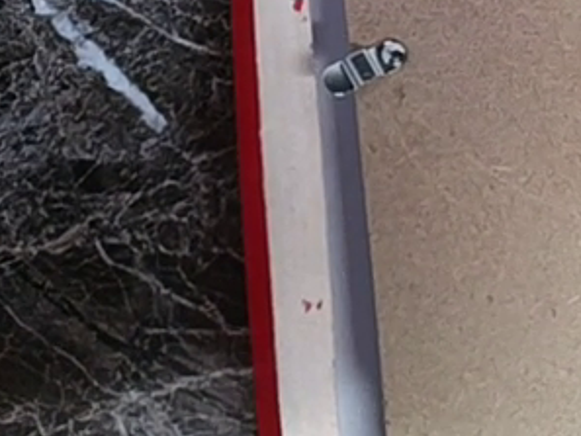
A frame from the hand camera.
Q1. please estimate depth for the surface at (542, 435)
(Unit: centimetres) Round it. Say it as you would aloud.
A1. thirteen centimetres

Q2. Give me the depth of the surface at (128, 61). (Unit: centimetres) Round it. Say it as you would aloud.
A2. seventeen centimetres

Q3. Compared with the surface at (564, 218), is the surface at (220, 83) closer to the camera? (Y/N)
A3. N

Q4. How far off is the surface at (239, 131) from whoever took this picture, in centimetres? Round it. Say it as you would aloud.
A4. seventeen centimetres

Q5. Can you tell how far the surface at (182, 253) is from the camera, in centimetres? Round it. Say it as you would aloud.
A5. seventeen centimetres

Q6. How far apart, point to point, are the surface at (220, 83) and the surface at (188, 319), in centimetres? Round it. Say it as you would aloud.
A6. six centimetres

